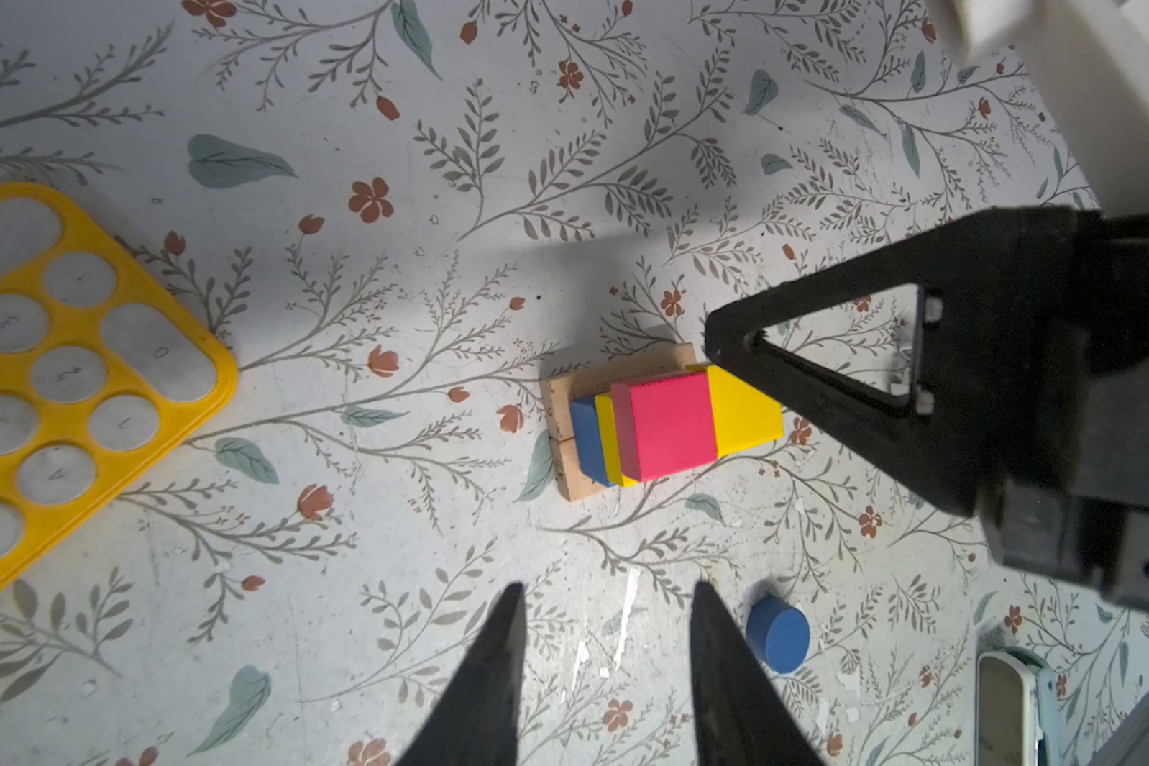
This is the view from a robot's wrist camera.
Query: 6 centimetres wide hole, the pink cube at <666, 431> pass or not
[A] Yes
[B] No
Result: A
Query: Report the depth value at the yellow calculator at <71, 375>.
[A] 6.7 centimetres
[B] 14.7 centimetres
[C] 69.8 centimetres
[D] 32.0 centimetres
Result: B
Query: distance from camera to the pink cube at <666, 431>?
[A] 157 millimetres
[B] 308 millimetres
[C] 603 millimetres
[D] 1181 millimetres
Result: A
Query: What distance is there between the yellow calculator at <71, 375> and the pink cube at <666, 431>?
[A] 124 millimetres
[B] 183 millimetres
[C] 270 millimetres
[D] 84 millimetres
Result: B
